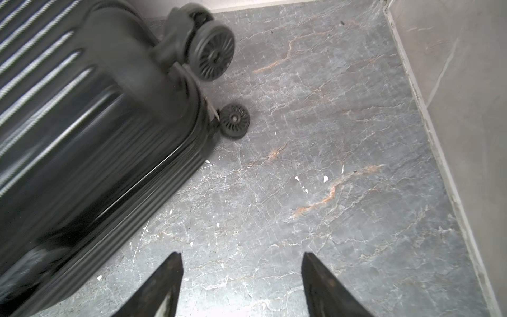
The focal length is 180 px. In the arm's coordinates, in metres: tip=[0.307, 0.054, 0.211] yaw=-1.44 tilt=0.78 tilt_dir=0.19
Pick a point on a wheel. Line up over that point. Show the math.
Wheel: at (235, 116)
Where the gripper would land: (254, 233)
Error right in the picture ≈ -0.035 m
Error up in the picture ≈ 0.188 m
Picture right, in the arm's axes = (cos(yaw), sin(yaw)) = (cos(-1.44), sin(-1.44)) = (0.130, -0.991)
Picture up, in the arm's axes = (-sin(yaw), cos(yaw)) = (0.991, 0.130)
Move = error right · picture right + error up · picture up = -0.035 · (0.130, -0.991) + 0.188 · (0.991, 0.130) = (0.182, 0.059) m
New position = tip + move = (0.307, 0.054) + (0.182, 0.059) = (0.489, 0.113) m
Length of the move = √(0.182² + 0.059²) = 0.191 m
Lined up before the move (within 0.02 m)? 0.191 ≥ 0.02, so no
